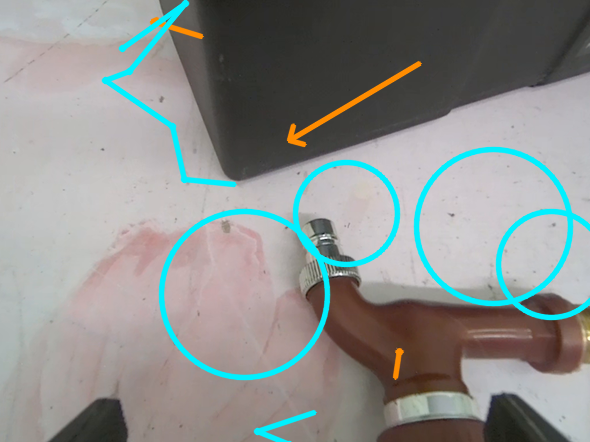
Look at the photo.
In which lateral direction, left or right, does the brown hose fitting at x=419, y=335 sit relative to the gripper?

Right

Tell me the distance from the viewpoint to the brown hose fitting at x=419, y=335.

Approx. 5.3 inches

